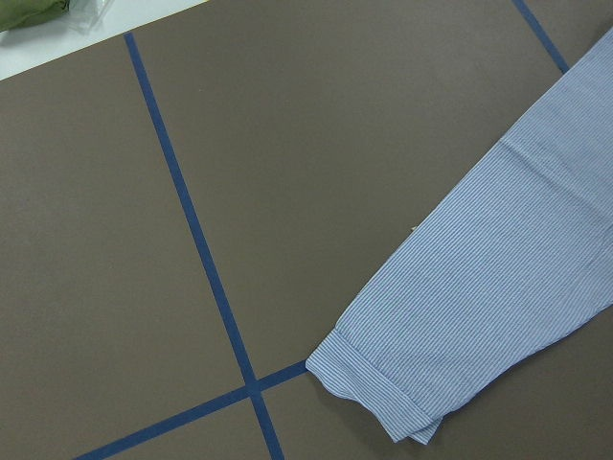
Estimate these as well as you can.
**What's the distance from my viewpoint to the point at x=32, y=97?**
Approximately 47.2 centimeters

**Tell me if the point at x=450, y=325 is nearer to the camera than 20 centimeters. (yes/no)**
No

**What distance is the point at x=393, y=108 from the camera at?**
Approximately 44.7 centimeters

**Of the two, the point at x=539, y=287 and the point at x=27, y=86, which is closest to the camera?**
The point at x=539, y=287

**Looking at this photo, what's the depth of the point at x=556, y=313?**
Approximately 38.3 centimeters

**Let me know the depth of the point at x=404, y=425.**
Approximately 35.9 centimeters

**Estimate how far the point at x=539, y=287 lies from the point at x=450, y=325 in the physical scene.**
Approximately 8.7 centimeters

